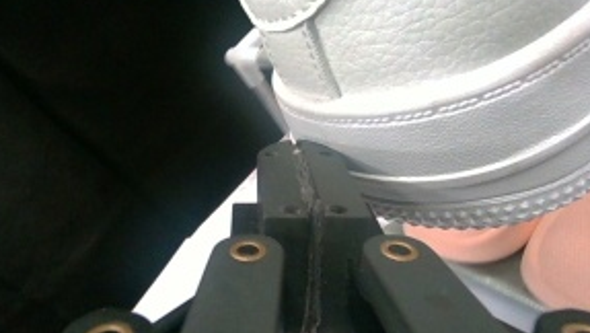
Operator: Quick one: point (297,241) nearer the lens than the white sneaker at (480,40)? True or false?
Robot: True.
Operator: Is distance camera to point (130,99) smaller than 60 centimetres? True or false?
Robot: False.
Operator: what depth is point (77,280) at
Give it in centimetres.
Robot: Somewhere near 114.5 centimetres.
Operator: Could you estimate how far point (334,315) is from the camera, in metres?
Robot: I'd say 0.083 metres.
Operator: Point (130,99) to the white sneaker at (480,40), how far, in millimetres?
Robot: Roughly 1132 millimetres in a straight line.
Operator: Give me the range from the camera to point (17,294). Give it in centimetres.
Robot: Roughly 104.7 centimetres from the viewpoint.
